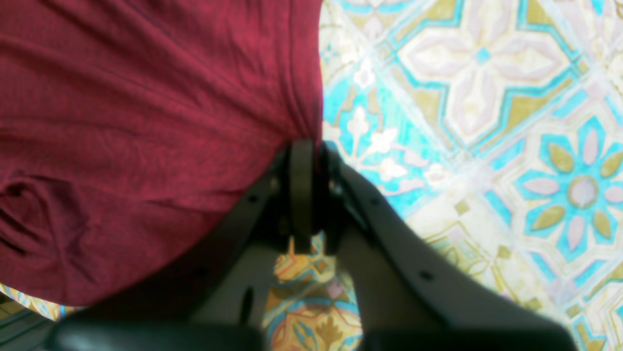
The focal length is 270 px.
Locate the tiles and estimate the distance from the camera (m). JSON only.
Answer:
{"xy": [486, 121], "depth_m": 0.145}

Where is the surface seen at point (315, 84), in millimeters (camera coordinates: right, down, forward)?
(2, -47, 137)

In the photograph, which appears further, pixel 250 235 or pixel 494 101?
pixel 494 101

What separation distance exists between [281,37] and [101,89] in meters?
0.11

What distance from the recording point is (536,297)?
0.479ft

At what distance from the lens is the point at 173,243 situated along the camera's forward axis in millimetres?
158

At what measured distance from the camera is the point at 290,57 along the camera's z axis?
136mm

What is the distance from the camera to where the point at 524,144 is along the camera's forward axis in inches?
5.61

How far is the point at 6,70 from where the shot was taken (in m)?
0.16

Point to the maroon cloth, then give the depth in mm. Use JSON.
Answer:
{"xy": [145, 136], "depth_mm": 155}

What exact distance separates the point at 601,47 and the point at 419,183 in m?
0.11

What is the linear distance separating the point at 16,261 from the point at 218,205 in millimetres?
153

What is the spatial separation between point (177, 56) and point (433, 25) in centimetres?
14.1

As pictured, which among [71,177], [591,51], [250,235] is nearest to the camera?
[250,235]

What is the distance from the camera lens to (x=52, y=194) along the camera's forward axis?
16.2 cm

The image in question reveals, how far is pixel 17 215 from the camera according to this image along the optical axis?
0.552 feet

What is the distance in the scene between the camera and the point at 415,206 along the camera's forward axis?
0.504ft

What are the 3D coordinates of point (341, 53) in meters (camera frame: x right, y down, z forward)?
(0.018, -0.071, 0.155)

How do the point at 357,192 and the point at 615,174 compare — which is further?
the point at 615,174
